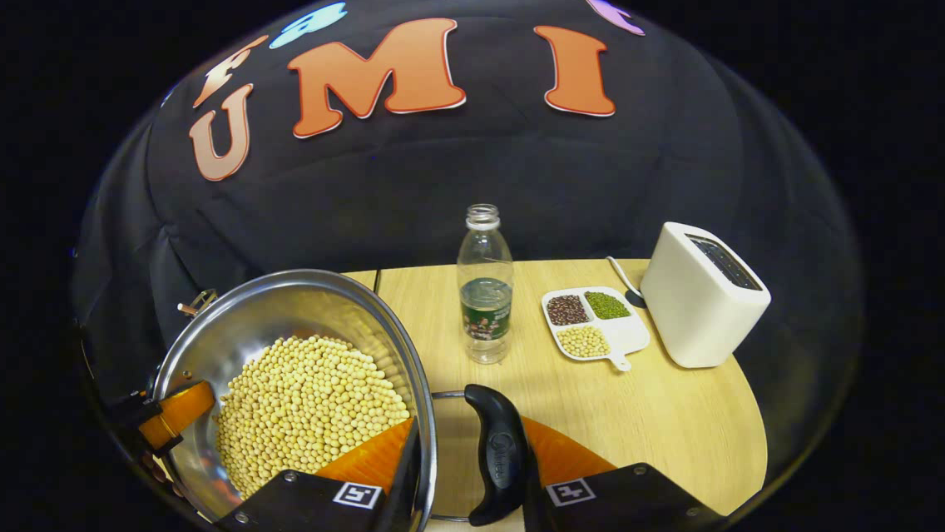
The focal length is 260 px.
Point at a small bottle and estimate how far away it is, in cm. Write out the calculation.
Location: (486, 261)
Opposite edges: (457, 283), (512, 283)
Size in pixels = 512 − 457 = 55 px
Physical size ≈ 5.7 cm
Depth = focal length × physical size / size in pixels = 260 × 5.7 / 55 = 26.9 cm
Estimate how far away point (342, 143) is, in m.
0.39
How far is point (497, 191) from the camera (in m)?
0.51
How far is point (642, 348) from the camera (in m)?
0.32
